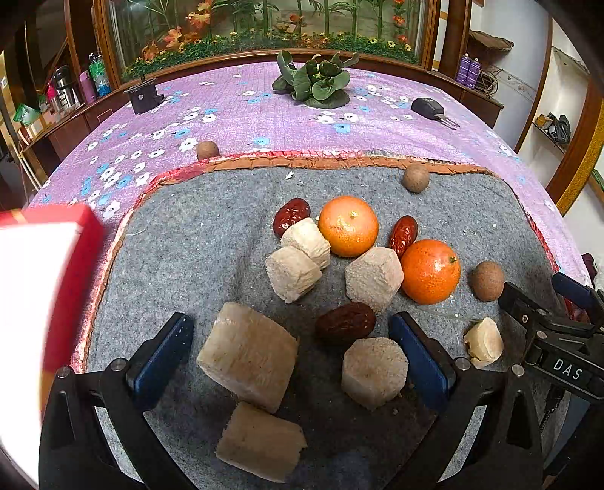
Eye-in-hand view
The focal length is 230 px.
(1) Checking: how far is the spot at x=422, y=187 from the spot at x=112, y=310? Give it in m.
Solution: About 0.234 metres apart.
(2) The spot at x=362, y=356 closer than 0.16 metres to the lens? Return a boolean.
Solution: true
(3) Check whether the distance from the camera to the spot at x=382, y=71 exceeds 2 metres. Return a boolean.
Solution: false
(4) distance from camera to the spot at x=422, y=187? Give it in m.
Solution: 0.157 metres, roughly.
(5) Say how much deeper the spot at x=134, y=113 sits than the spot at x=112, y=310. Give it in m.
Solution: 0.230 metres behind.
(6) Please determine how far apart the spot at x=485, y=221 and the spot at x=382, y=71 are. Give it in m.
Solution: About 1.245 metres apart.
